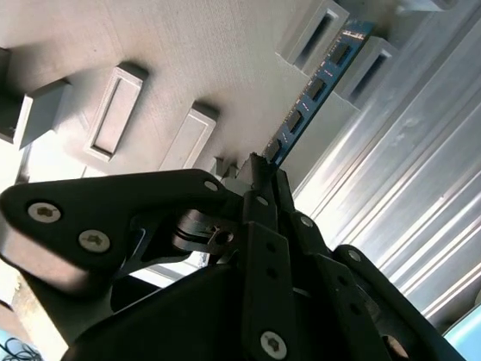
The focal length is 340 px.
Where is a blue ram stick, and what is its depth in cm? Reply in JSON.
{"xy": [346, 45], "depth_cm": 14.5}
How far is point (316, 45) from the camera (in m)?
0.174
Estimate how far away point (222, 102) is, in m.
0.209
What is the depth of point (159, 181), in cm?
10.5
